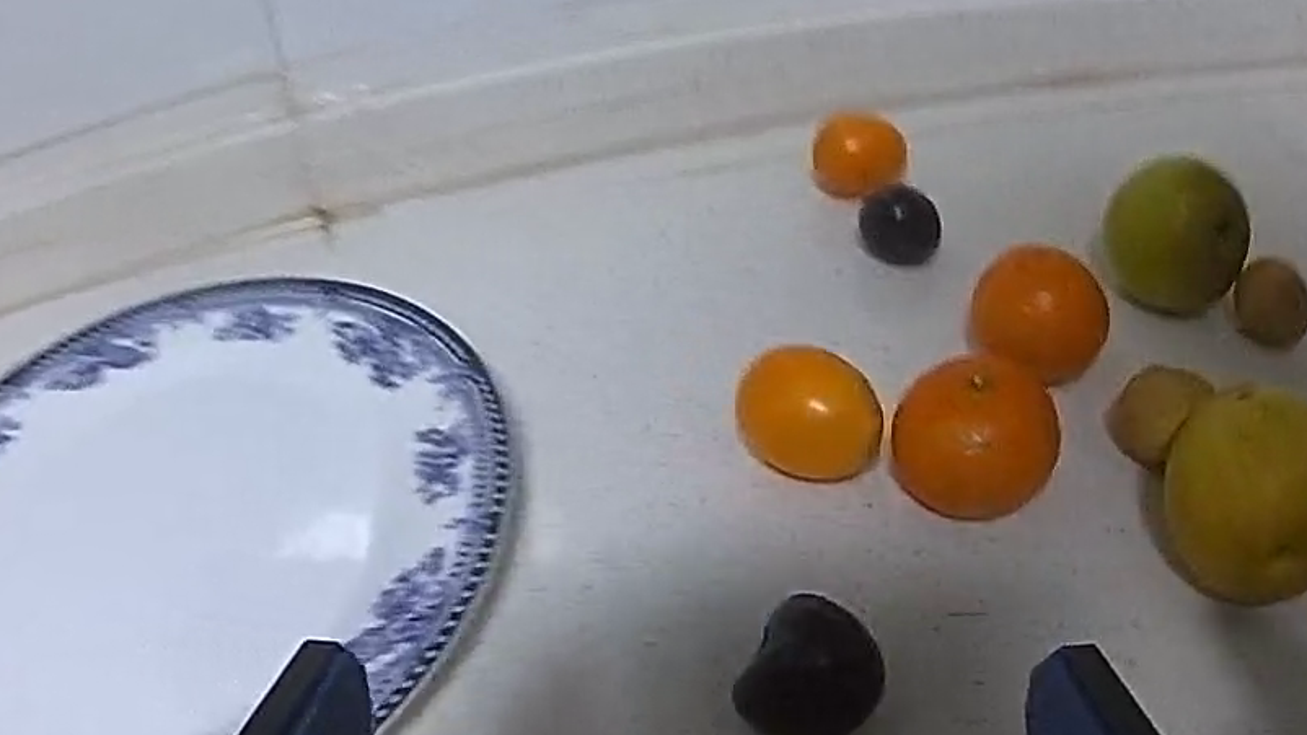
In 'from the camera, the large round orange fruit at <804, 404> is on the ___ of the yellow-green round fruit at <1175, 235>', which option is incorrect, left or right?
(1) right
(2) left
1
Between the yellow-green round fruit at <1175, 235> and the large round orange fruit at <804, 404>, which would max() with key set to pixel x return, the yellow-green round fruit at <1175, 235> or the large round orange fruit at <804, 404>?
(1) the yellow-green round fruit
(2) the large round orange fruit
1
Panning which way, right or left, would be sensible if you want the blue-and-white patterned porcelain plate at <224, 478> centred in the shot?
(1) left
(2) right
1
